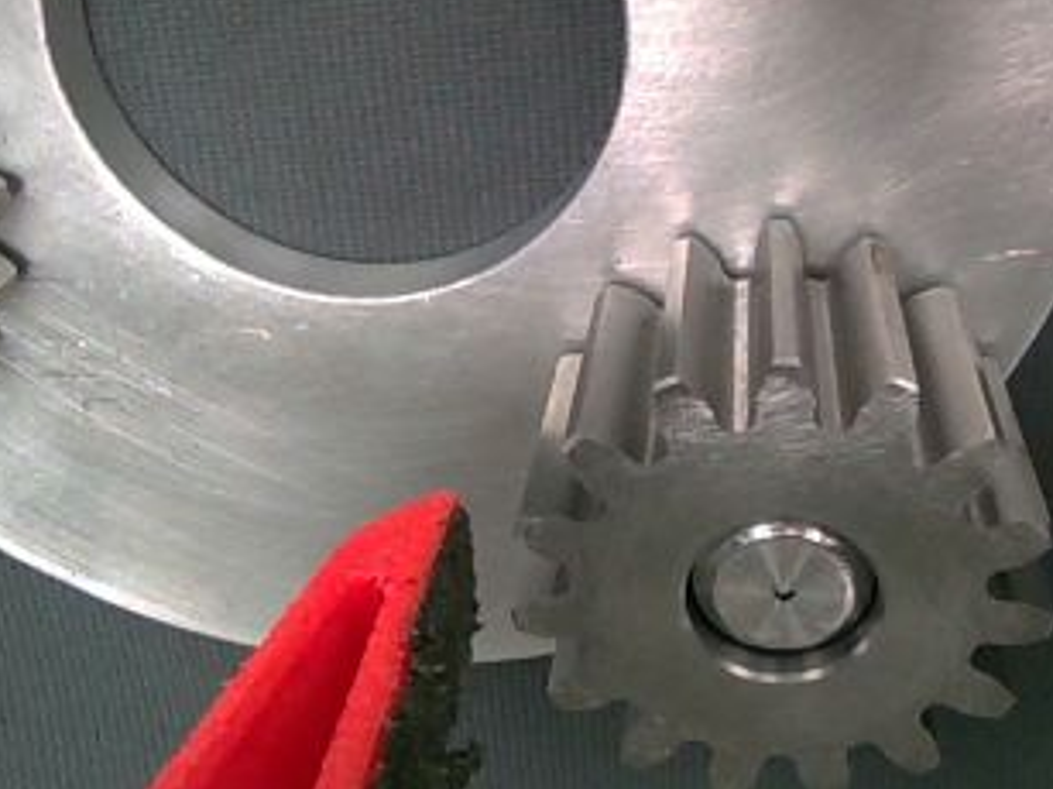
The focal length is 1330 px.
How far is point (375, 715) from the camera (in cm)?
7.3
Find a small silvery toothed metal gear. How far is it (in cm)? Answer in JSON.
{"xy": [787, 519], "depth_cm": 9.7}
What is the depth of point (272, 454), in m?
0.130
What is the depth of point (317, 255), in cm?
12.9
